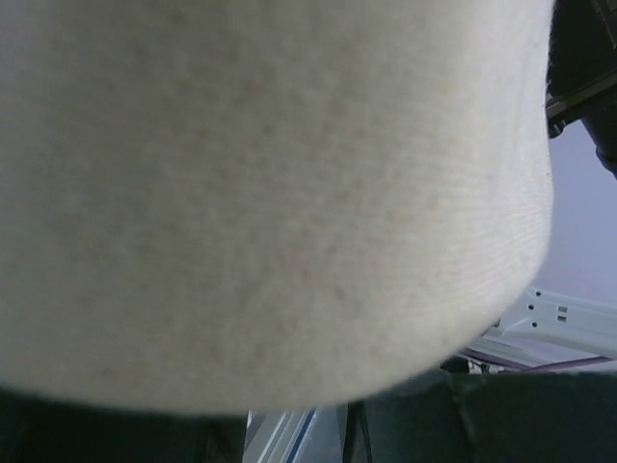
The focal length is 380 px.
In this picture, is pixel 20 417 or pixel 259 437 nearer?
pixel 20 417

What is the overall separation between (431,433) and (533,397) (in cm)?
1.1

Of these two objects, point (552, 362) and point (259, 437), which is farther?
point (552, 362)

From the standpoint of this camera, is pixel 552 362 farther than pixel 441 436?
Yes

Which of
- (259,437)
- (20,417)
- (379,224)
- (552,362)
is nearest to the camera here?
(20,417)

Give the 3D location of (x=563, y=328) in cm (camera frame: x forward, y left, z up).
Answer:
(39.2, -26.3, -9.9)

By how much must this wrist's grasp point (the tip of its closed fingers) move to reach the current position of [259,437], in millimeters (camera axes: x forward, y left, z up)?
(57, 22, -87)

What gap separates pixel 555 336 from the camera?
15.53 inches

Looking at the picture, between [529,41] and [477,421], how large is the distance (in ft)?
0.19

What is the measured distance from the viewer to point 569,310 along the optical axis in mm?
395

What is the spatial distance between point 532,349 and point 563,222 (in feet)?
0.91

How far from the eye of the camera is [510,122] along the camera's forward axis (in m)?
0.06

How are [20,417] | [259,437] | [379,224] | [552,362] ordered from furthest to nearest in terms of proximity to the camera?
[552,362] > [259,437] > [379,224] > [20,417]

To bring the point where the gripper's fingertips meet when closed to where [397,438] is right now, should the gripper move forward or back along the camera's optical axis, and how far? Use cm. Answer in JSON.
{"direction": "back", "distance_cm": 9.8}

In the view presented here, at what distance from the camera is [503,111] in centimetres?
6.0

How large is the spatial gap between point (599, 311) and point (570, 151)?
34.4 centimetres

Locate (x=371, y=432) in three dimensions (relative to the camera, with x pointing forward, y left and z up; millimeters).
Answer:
(53, -8, -28)

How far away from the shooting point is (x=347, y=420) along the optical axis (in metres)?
0.08

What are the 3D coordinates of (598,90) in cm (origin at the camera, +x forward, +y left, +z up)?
(14.4, -11.0, 5.6)

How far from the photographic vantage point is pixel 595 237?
0.66 metres

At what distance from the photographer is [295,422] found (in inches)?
10.93

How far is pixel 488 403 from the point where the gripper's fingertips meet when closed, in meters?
0.12

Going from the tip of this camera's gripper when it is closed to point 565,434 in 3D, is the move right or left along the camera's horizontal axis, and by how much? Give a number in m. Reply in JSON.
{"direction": "right", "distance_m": 0.029}

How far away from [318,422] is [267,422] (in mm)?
168

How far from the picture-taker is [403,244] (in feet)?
0.18

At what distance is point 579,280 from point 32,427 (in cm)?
84.7

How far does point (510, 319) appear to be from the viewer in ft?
1.35
